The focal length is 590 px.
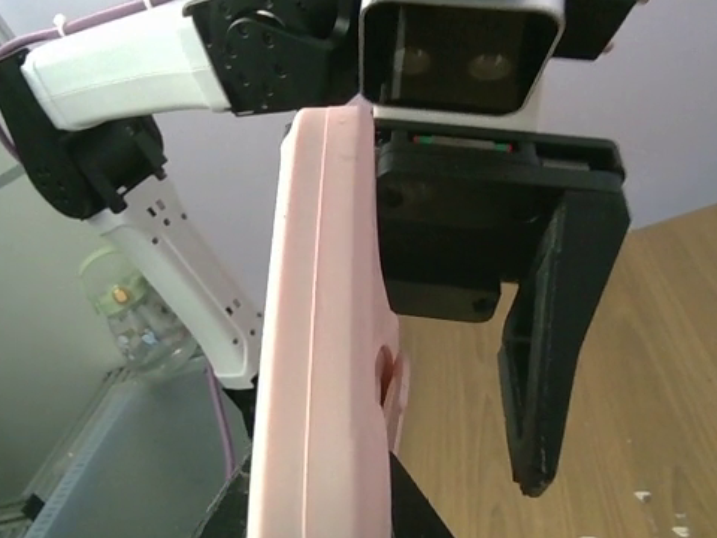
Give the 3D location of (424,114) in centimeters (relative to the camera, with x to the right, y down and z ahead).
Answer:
(2.0, -4.7, 18.0)

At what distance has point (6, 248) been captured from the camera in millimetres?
921

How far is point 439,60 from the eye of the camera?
135 mm

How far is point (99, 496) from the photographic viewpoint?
0.751 metres

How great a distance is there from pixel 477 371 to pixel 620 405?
0.494ft

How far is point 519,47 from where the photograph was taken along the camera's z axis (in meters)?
0.128

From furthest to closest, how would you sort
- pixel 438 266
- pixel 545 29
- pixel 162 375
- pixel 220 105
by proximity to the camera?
pixel 162 375
pixel 220 105
pixel 438 266
pixel 545 29

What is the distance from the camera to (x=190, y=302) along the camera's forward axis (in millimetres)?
475

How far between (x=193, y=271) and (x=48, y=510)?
522mm

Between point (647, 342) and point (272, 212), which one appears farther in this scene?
point (272, 212)

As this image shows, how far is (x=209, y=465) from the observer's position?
0.696m

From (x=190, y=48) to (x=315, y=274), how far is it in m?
0.262

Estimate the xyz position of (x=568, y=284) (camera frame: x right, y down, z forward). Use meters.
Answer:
(0.054, 0.004, 0.155)

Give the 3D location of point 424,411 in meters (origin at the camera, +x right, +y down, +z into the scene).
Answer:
(0.068, 0.146, 0.602)

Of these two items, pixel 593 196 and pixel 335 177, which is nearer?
pixel 335 177

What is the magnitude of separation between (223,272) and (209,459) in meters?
0.322

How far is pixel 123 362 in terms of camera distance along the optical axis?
101.8 cm

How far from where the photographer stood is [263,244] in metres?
0.839

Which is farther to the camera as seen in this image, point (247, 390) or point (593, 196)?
point (247, 390)

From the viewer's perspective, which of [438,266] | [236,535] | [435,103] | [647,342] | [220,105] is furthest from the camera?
[647,342]

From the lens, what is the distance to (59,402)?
3.596ft

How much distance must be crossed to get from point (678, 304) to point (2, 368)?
3.661 ft

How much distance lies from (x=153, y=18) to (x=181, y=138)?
1.596ft
